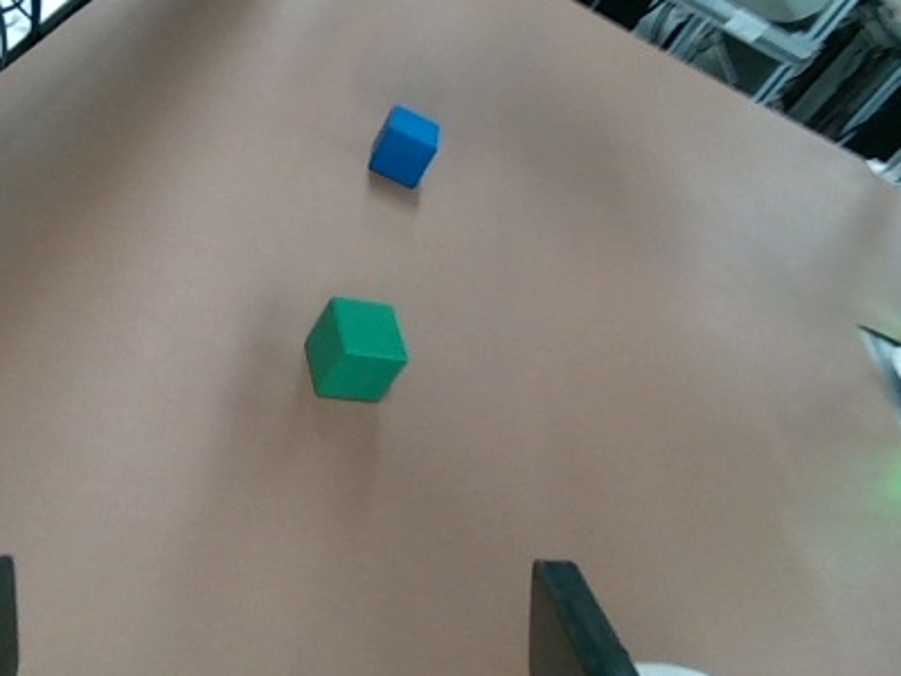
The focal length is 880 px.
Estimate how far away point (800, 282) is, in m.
1.050
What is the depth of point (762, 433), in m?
0.786
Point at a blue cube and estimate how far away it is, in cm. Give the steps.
Position in the image: (404, 145)
Edges: (390, 178), (421, 116)
Apparent size = √((421 - 390)² + (178 - 116)²) = 69 px
Real size ≈ 6.5 cm
Depth = focal length × real size / apparent size = 880 × 6.5 / 69 = 82.9 cm
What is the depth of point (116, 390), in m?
0.531
